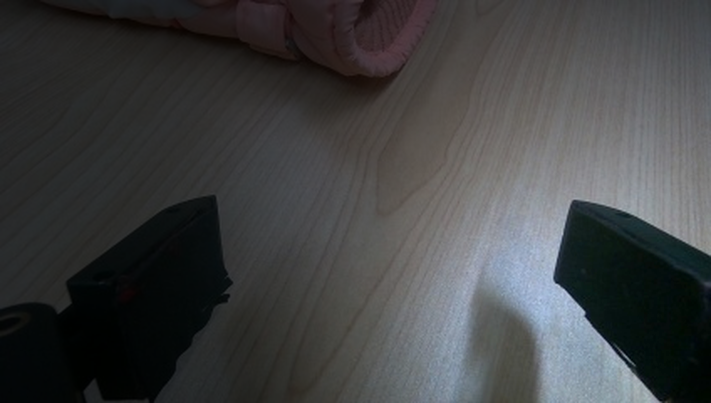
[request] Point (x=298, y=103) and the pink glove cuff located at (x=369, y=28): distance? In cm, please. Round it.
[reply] 5
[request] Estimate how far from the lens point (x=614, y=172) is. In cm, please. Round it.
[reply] 13
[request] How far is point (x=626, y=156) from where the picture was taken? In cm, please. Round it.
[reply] 14
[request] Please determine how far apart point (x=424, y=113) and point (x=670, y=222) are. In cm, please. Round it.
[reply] 9
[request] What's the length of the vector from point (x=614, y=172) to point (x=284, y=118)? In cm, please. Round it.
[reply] 13
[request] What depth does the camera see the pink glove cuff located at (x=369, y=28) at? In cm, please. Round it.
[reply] 16
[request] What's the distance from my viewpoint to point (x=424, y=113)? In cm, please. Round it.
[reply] 15
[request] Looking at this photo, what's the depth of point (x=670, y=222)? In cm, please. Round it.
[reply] 12
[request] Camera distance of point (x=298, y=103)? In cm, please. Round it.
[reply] 15
